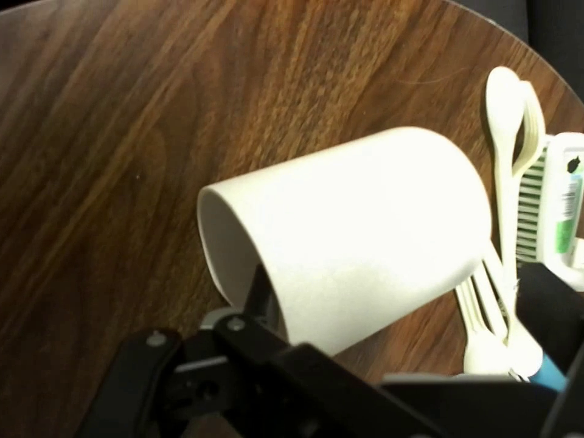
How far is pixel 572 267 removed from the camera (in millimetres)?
300

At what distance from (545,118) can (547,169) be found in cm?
4.9

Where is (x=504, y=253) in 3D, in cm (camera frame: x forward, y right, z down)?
(30.2, 14.7, 2.4)

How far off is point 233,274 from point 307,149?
7.1 centimetres

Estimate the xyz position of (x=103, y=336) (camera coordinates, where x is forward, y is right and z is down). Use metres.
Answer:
(0.193, -0.080, 0.050)

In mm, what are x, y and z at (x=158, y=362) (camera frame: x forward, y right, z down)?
(99, -29, 31)

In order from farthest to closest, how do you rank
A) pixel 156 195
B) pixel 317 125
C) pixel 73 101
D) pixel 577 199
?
pixel 577 199 → pixel 317 125 → pixel 156 195 → pixel 73 101

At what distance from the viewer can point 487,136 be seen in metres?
0.28

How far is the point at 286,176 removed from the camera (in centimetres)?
15.6

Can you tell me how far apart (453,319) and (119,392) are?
257 mm

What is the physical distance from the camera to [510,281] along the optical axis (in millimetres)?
307

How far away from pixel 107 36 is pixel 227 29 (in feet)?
0.16

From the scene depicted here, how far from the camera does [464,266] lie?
17.4cm

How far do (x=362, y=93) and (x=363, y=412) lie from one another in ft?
0.61

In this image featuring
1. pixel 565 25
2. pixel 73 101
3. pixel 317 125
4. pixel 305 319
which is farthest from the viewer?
pixel 565 25

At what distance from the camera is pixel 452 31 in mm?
251

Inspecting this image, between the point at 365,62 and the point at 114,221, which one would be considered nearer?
the point at 114,221

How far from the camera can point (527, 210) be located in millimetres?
303

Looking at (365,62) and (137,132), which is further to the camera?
(365,62)

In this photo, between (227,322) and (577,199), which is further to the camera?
(577,199)

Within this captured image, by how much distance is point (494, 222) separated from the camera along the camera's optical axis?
0.990ft

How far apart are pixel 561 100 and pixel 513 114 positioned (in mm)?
71

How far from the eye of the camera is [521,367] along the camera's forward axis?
32.8cm
